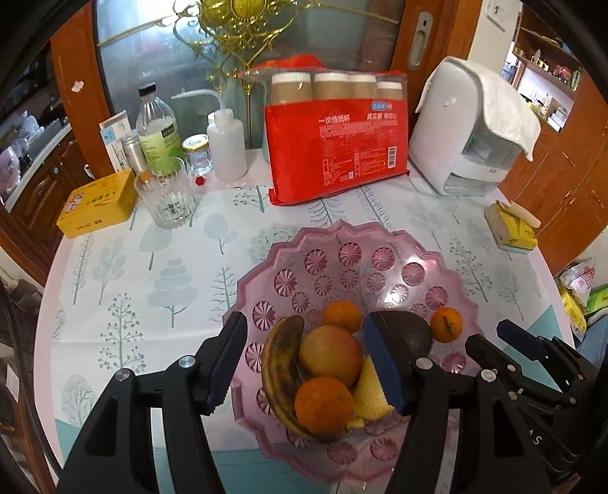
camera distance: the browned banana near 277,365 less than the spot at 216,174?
yes

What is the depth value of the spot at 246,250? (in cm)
32 centimeters

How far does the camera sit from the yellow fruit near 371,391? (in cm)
17 centimeters

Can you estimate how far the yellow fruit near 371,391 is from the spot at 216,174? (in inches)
16 inches

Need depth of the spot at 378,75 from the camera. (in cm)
30 centimeters

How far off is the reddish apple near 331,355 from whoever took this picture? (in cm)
18 centimeters

